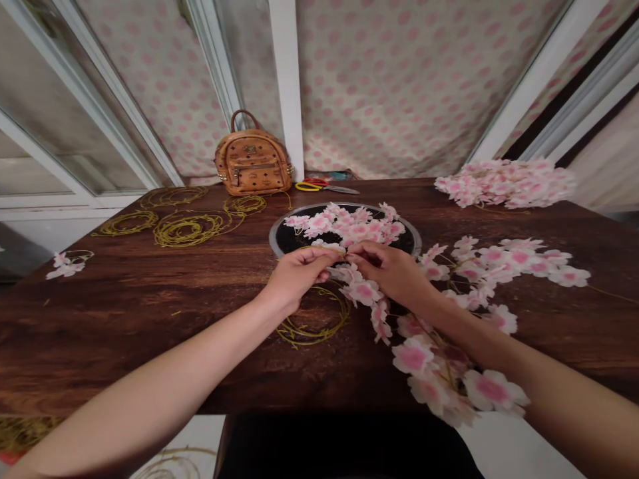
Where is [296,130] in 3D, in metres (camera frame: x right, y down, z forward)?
(-0.068, -0.399, 0.560)

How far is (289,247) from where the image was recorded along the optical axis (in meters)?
0.421

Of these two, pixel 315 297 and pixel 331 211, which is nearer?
pixel 315 297

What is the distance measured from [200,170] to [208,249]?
1.726 ft

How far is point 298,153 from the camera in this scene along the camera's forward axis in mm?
618

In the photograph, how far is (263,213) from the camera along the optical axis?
517 mm

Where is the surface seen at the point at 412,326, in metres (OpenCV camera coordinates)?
(0.112, 0.141, 0.267)

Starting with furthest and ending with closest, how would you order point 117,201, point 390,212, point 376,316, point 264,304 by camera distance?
point 117,201 → point 390,212 → point 376,316 → point 264,304

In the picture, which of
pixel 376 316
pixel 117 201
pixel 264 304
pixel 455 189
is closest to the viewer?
pixel 264 304

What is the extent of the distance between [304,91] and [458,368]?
82.8 centimetres

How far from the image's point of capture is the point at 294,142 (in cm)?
58.7

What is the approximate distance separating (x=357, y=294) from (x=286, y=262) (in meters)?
0.103

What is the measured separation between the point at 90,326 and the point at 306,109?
820mm

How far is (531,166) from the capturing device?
51.0 centimetres

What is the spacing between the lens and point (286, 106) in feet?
1.691

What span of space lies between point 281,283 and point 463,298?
234 mm

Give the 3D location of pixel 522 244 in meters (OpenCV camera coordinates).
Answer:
(0.336, 0.010, 0.381)

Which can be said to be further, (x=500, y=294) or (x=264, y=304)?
(x=500, y=294)

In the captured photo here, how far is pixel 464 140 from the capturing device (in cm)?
73.3

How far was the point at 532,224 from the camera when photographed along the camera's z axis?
19.60 inches

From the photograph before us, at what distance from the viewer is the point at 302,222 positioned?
1.415ft

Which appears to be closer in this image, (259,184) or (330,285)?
(330,285)

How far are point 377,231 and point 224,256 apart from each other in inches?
11.60
